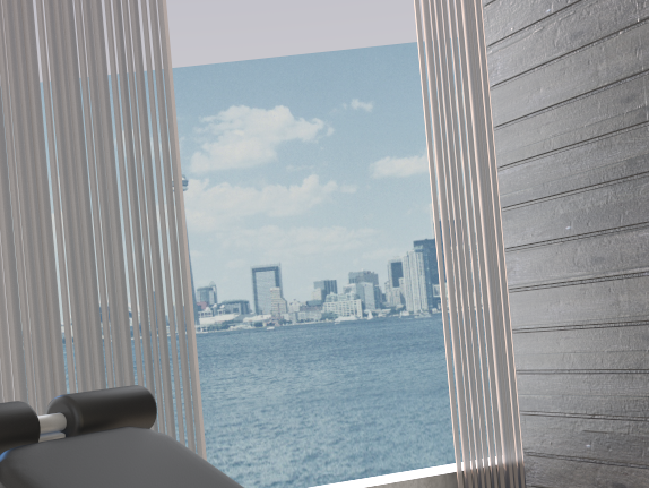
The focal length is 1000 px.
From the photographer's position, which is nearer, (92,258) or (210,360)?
(92,258)

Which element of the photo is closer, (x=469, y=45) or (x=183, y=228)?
(x=183, y=228)

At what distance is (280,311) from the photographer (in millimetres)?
32426

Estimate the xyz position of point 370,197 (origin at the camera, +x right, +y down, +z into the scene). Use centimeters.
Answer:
(148, -148, 3253)

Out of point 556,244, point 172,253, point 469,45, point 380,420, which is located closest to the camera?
point 556,244

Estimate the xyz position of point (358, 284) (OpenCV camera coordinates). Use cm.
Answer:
(111, 132, 3233)

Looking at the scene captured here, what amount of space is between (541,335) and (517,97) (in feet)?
2.34

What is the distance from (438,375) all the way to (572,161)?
29.6m

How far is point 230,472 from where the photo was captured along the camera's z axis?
32139 millimetres

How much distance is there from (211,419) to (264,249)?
18.9 feet

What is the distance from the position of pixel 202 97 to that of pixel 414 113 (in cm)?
690

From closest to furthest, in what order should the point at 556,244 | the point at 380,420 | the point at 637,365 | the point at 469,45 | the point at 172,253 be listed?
the point at 637,365 < the point at 556,244 < the point at 172,253 < the point at 469,45 < the point at 380,420

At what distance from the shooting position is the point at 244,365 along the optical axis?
3238 cm

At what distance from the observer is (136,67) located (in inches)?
124

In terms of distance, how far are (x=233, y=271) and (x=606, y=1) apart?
3021cm

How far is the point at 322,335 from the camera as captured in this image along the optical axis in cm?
3227

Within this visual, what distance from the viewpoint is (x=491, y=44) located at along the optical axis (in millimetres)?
3152

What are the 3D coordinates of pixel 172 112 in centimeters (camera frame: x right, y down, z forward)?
(-47, -41, 317)

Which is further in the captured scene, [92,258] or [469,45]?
[469,45]

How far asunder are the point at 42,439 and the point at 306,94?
31872 mm

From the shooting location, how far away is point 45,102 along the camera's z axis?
9.87ft

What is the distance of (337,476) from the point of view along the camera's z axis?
31.9m

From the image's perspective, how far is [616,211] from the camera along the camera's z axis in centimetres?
267
